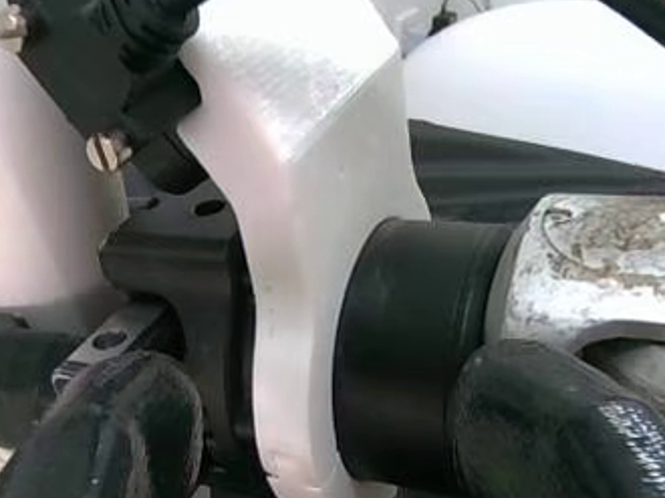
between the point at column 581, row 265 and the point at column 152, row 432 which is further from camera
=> Looks like the point at column 581, row 265.
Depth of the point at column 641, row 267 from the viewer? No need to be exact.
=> Approximately 11 cm.
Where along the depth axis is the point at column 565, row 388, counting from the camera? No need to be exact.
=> Looks like 8 cm.
